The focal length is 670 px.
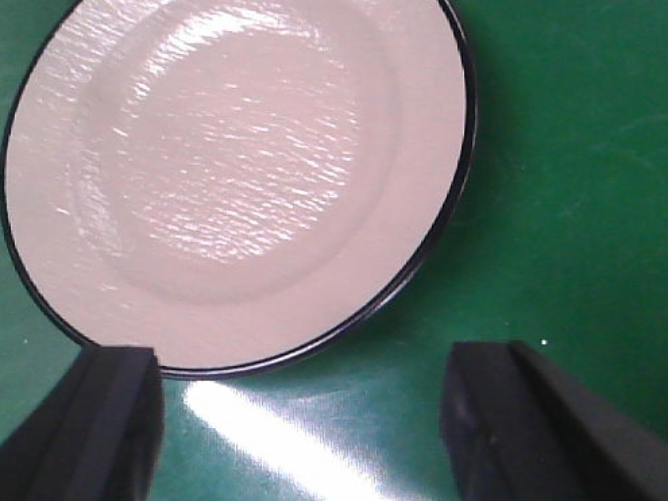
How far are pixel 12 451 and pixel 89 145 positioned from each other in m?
0.27

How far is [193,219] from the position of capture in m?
0.31

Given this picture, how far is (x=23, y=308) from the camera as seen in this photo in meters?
0.34

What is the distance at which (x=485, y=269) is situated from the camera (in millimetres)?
289

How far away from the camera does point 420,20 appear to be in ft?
0.93

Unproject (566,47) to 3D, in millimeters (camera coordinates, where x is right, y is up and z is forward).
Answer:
(106, 93, 312)

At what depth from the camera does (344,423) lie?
28.4cm

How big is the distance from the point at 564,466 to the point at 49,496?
62 mm

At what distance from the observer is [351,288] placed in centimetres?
26.4

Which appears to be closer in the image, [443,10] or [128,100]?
[443,10]

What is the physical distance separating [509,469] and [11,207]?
0.934ft

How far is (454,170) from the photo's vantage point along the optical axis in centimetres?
26.3

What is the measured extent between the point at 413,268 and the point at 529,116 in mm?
101

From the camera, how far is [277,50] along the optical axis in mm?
319

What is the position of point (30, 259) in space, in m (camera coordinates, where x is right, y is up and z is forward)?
(-0.138, -0.004, 0.298)

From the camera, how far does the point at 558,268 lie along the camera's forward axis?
0.28 metres

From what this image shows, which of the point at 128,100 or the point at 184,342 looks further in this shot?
the point at 128,100

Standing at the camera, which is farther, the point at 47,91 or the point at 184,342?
the point at 47,91

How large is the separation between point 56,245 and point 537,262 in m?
0.21

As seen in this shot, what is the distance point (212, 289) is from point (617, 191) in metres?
0.17

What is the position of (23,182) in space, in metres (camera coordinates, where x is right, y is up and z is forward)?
(-0.150, 0.032, 0.315)
